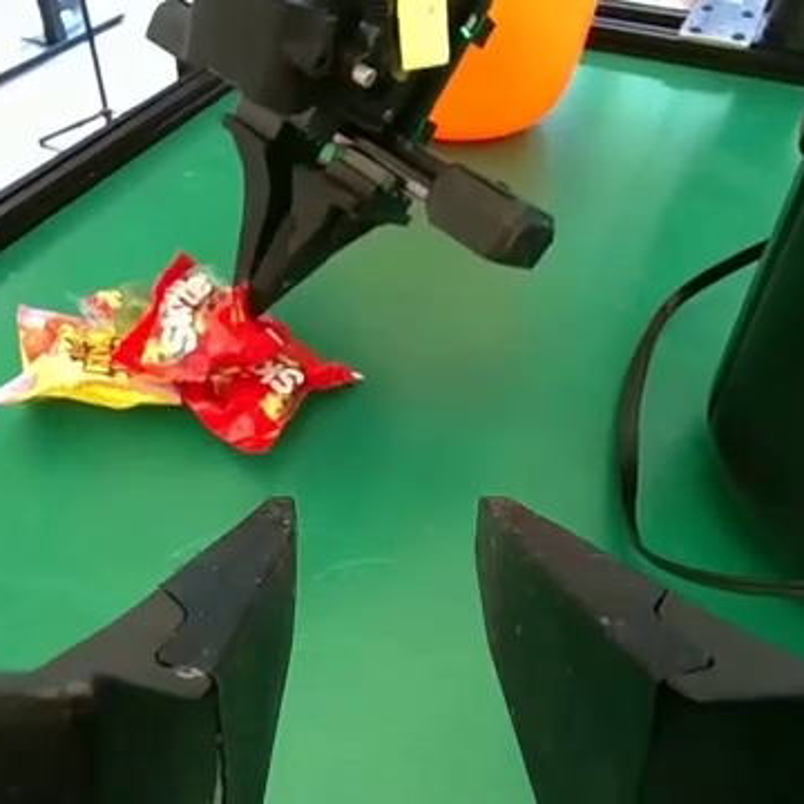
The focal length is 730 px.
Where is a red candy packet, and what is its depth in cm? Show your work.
Location: (197, 333)
Edges: (151, 308), (247, 365)
Size in the image = sqrt((247 - 151)^2 + (365 - 308)^2) = 112 px
Real size: about 4.7 cm
Distance = focal length * real size / size in the image = 730 * 4.7 / 112 = 30.6 cm
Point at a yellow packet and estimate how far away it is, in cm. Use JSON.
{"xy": [63, 345], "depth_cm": 29.7}
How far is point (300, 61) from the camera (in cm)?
21.8
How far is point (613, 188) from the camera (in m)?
0.422
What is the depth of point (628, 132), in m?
0.470
